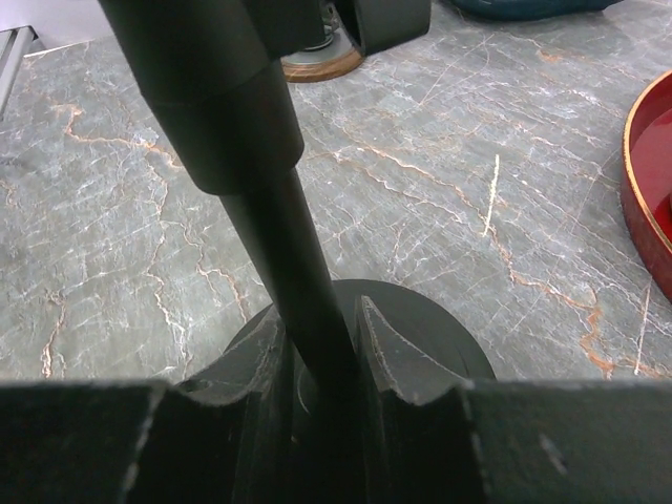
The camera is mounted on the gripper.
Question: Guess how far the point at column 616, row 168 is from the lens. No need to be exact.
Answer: 9 in.

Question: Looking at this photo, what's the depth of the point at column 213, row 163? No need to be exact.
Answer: 3 in.

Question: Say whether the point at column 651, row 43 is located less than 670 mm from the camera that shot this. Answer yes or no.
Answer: Yes.

